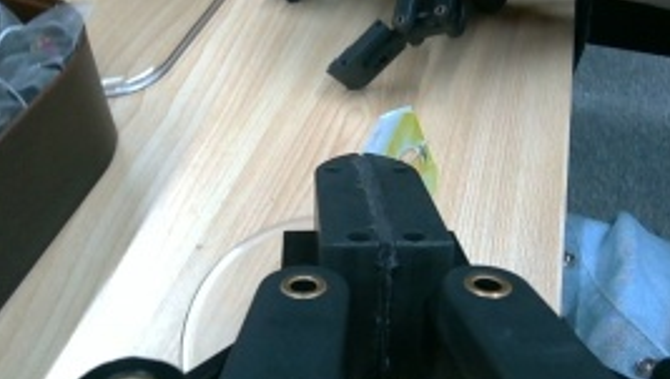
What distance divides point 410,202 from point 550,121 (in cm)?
23.5

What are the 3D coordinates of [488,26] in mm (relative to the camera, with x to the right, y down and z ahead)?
(101, -108, 369)

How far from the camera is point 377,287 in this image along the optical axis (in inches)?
3.53

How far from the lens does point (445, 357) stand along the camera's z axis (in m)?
0.081

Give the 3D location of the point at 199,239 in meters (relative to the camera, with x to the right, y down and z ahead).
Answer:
(-0.062, 0.023, 0.246)

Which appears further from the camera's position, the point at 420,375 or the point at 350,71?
the point at 350,71

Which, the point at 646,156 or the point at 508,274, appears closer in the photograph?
the point at 508,274

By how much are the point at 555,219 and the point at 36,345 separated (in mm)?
239

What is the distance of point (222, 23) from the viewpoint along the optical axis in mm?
349

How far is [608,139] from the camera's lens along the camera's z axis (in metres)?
1.244

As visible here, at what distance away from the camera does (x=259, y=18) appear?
356mm

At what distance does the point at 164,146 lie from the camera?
0.279 metres

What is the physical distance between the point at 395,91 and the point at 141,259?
0.170 m

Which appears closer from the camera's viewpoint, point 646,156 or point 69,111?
point 69,111

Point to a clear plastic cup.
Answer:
(224, 292)

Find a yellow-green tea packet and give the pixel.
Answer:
(407,144)

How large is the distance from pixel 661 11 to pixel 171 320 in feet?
1.222

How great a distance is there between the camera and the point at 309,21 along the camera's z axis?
0.359 m

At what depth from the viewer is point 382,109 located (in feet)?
1.018
